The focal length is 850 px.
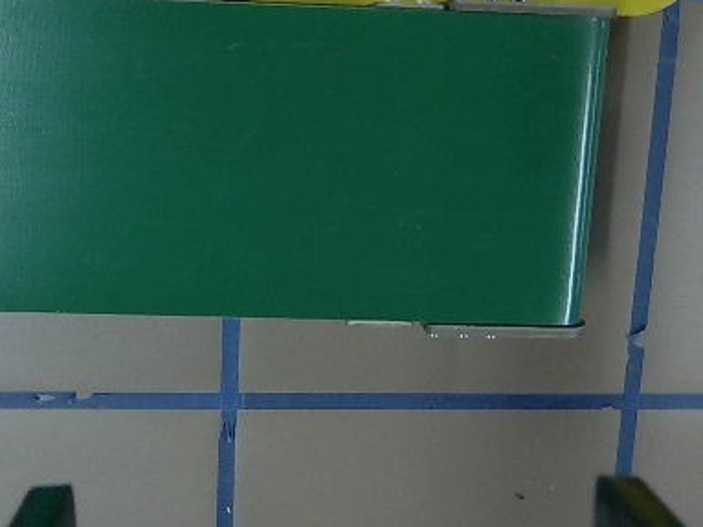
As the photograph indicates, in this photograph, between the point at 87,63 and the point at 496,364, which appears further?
the point at 496,364

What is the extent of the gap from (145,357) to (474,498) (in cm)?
21.6

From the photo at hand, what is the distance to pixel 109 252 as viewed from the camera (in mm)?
393

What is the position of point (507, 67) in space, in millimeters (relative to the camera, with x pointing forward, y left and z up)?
(400, -72, 92)

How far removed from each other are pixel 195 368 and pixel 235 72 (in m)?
0.19

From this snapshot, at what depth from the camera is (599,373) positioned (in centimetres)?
52.7

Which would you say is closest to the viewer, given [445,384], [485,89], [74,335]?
[485,89]

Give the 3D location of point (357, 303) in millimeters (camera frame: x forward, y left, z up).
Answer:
(417, -2, -19)

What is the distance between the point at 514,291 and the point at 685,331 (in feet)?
0.51

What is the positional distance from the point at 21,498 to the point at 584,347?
34.3 centimetres

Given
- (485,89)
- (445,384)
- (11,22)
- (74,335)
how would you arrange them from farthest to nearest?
(445,384), (74,335), (485,89), (11,22)

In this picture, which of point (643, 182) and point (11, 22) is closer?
point (11, 22)

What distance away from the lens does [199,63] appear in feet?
1.25

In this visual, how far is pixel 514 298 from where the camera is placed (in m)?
0.43

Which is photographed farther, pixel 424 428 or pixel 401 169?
pixel 424 428

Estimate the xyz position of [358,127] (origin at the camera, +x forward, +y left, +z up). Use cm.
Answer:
(39.7, -0.3, 6.4)

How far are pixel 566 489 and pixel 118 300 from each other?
0.30 metres

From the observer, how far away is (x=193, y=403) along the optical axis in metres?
0.49

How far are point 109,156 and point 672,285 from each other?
1.090 ft

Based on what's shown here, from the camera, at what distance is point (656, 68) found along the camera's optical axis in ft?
1.58

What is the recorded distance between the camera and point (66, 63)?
1.216 ft

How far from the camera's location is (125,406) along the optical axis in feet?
1.60

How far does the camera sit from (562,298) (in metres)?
0.43
